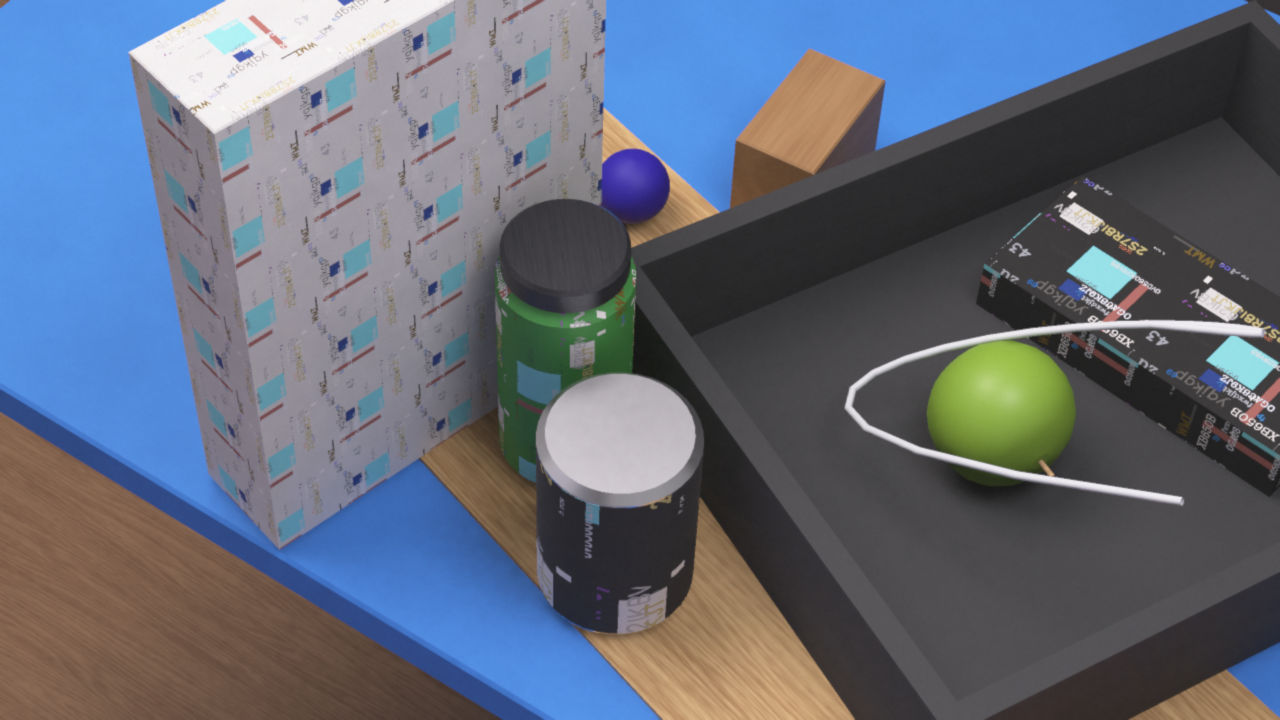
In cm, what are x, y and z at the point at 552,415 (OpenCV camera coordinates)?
(-3.9, 2.4, 104.1)

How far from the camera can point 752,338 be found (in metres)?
1.212

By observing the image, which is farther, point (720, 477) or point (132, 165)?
point (132, 165)

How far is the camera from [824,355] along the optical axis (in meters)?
1.206

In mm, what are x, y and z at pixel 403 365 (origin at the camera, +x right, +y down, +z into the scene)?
(-110, 3, 1099)

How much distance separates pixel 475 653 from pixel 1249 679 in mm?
359

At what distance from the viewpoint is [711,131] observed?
1.312 m

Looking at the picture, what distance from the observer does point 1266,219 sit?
4.181ft

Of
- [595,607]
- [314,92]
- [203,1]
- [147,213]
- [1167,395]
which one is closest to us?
[314,92]

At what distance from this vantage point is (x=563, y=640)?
1.101 meters

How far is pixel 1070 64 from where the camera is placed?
4.443ft

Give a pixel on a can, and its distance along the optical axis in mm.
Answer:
[617, 501], 1016 mm

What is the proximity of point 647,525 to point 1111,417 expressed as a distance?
283mm

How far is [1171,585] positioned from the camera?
1.123m

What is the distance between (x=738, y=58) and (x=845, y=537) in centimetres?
33.7

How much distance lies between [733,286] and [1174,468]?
23.7cm

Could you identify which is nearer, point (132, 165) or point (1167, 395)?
point (1167, 395)

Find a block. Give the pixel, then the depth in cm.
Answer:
[807, 126], 122.7 cm

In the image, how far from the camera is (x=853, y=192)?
3.910 ft
